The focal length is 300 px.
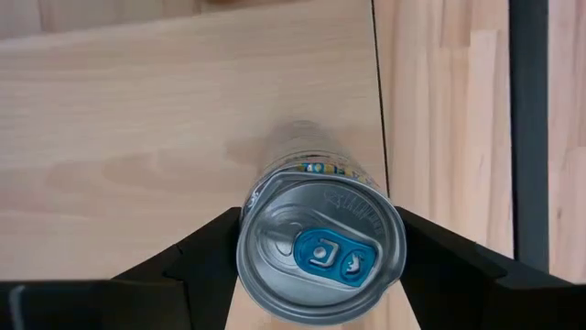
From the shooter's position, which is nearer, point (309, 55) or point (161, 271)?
point (161, 271)

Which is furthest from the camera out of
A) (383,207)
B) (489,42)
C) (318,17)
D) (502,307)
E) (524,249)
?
(524,249)

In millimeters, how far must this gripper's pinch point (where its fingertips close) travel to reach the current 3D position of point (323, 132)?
124

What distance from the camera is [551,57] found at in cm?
25.9

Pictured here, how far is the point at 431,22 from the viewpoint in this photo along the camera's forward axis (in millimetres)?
255

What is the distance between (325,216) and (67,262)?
0.251 metres

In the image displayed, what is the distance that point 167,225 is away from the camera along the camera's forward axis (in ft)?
0.766

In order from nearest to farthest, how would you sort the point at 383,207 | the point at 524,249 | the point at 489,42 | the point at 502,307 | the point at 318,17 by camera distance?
the point at 502,307 → the point at 383,207 → the point at 318,17 → the point at 489,42 → the point at 524,249

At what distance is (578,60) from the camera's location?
10.18 inches

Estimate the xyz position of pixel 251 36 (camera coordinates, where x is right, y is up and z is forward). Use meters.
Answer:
(-0.029, 0.095, 0.216)

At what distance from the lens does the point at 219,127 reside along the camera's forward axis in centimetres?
22.4

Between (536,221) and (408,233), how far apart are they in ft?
0.894

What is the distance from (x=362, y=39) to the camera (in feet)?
0.706

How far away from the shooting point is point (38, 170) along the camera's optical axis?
0.230 metres

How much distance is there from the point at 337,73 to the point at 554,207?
246 mm

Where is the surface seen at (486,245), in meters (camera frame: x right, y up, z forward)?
(0.187, -0.075, 0.281)

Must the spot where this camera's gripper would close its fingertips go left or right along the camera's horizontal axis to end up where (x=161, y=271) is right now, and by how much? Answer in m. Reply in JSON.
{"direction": "left", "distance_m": 0.037}

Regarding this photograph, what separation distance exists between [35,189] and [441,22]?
0.362 meters

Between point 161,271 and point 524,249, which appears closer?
point 161,271

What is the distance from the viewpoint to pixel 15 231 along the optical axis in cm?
23.6

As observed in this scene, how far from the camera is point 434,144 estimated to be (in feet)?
0.882

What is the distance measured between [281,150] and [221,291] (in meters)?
0.152

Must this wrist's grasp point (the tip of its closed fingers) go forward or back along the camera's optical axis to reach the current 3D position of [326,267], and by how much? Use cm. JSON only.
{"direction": "back", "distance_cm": 1.8}

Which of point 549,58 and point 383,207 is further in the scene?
point 549,58

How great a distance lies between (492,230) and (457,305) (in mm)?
262

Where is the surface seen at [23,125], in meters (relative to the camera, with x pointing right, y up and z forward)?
(-0.205, 0.032, 0.226)

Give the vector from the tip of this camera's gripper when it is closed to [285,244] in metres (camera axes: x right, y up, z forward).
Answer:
(-0.012, -0.005, -0.018)
